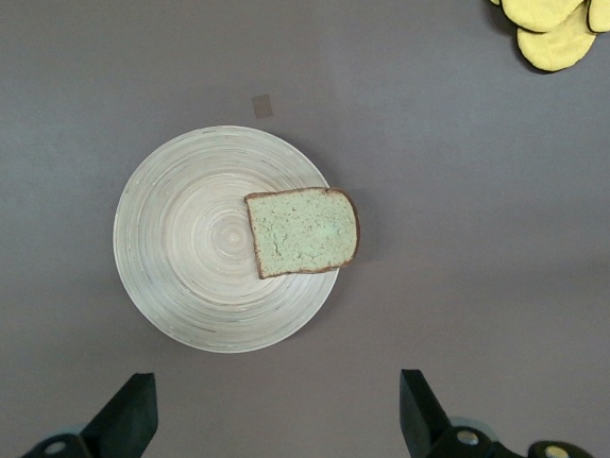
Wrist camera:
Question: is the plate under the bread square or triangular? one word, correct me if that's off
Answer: Round

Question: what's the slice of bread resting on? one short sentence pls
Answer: The bread is on a round plate, hanging slightly over its edge.

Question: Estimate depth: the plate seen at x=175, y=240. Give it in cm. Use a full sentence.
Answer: The range from the camera to the plate seen at x=175, y=240 is 57.1 cm.

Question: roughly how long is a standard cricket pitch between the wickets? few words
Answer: About 20 metres

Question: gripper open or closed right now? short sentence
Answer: The gripper is open.

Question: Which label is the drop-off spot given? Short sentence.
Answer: The drop-off label is H_303.

